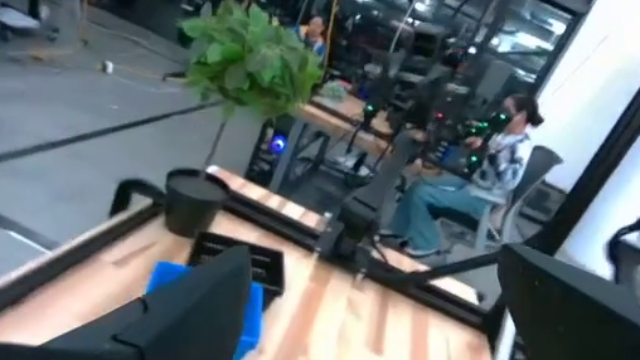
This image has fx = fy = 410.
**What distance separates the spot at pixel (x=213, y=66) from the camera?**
roughly 0.61 meters

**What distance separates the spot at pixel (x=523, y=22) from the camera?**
roughly 4.14 meters

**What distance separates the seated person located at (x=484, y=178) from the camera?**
roughly 2.46 meters

